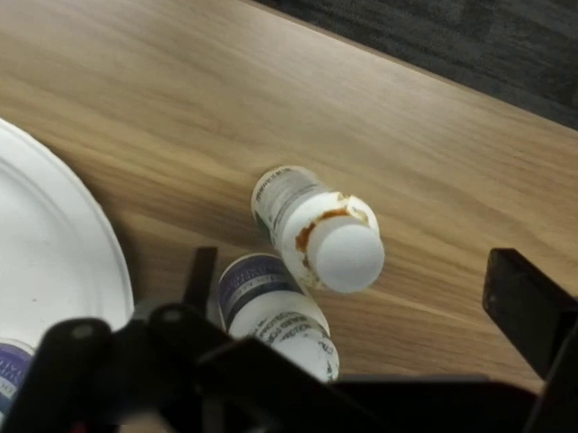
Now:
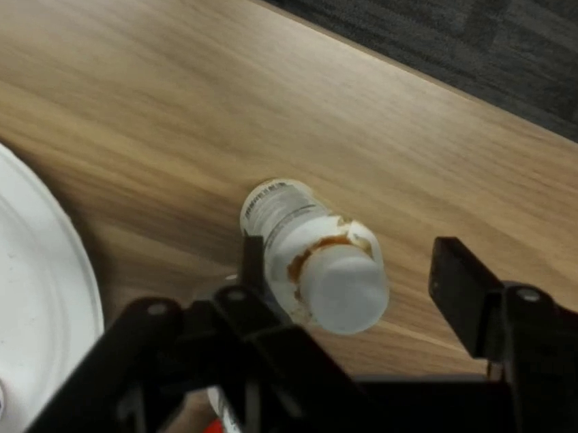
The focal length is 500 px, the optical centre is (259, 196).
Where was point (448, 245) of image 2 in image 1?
on the gripper
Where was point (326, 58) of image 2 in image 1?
[323, 55]
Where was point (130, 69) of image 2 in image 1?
[148, 72]
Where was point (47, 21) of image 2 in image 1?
[73, 32]
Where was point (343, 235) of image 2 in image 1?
[343, 208]
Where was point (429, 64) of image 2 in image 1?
[427, 56]
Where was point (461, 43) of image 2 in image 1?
[458, 34]
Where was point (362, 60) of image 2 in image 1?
[356, 55]
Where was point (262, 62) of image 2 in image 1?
[266, 61]
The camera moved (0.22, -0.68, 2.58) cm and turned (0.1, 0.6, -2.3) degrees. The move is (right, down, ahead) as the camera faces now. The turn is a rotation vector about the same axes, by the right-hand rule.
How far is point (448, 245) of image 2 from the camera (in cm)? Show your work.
Same point in image 1: it moves with the camera, so can't triangulate
Depth by eye ≈ 15.4 cm
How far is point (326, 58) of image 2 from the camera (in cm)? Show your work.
Same point in image 1: (323, 55)
Lens distortion: small
Without the rotation = (323, 55) rotated by (-0.1, -0.6, 2.3) degrees = (323, 59)
Parallax in x = 323 - 326 = -3 px, too small to triangulate
Depth by eye ≈ 23.5 cm
